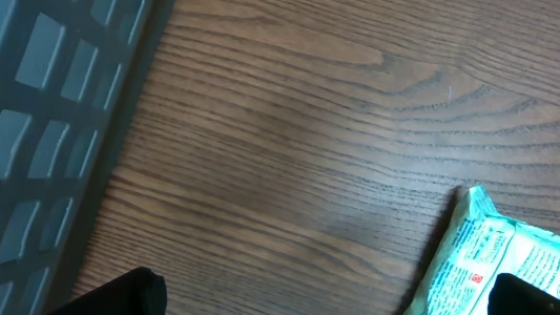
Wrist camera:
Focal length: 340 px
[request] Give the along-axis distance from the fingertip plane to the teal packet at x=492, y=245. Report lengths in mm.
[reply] 76mm forward.
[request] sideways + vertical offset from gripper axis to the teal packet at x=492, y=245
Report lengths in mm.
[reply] The gripper should go 91mm right and 46mm down.
